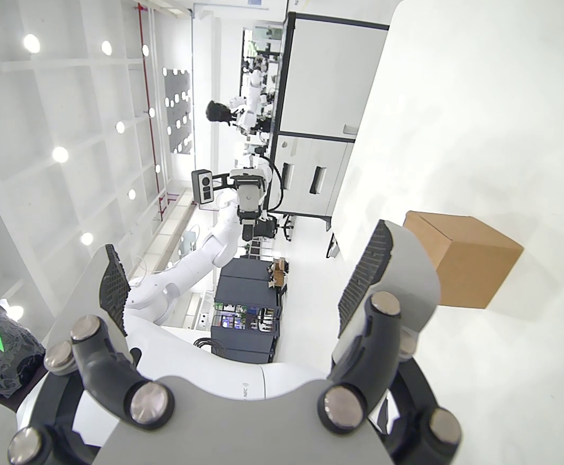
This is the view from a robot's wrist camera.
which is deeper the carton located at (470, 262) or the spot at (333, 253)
the spot at (333, 253)
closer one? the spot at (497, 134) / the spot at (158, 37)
the spot at (497, 134)
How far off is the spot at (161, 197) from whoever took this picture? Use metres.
6.01 m
